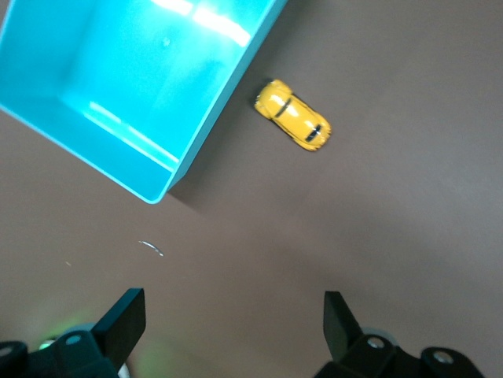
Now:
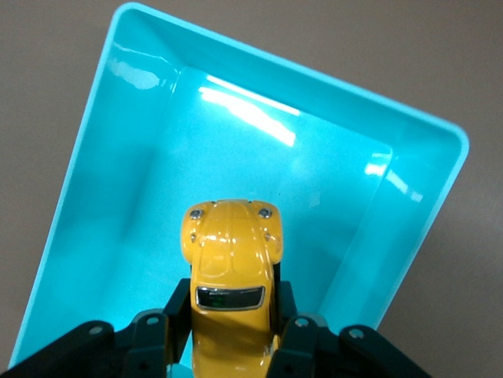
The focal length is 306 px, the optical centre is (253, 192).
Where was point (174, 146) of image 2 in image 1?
out of view
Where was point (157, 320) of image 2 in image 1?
on the gripper
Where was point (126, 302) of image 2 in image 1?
[81, 82]
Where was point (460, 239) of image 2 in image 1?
[331, 66]
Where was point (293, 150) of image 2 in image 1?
out of view
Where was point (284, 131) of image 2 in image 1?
out of view
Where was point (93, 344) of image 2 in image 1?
on the gripper
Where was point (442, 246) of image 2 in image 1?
[317, 70]
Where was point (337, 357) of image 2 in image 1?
on the gripper
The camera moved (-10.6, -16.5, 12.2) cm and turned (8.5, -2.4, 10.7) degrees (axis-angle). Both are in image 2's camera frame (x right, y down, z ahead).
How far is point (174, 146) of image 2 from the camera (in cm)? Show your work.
Same point in image 1: out of view, so can't triangulate
Depth ~ 30.5 cm
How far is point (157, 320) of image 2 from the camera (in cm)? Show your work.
Same point in image 1: it moves with the camera, so can't triangulate
Depth ~ 11.7 cm
